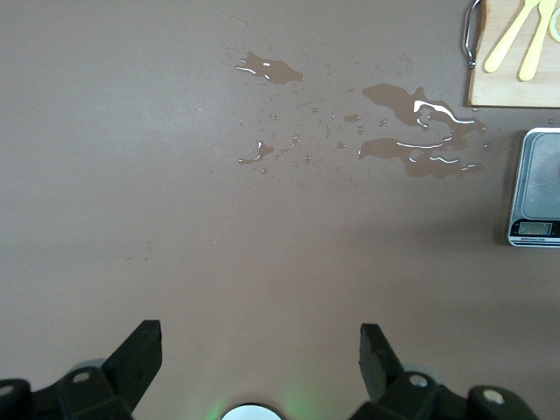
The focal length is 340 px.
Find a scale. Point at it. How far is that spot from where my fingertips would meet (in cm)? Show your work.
Where the fingertips would meet: pixel (261, 342), depth ~ 16.4 cm
Scale: pixel (535, 206), depth ~ 56.1 cm
Forward = object depth - fingertip depth = 56.1 - 16.4 = 39.7 cm
Right of the fingertips ~ 43.3 cm
Down from the fingertips ~ -7.5 cm
Straight-line distance = sqrt(forward**2 + right**2 + down**2) = sqrt(39.7**2 + 43.3**2 + (-7.5)**2) = 59.2 cm
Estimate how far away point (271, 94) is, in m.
0.573
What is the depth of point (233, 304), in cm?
65.9
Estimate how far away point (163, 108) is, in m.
0.585
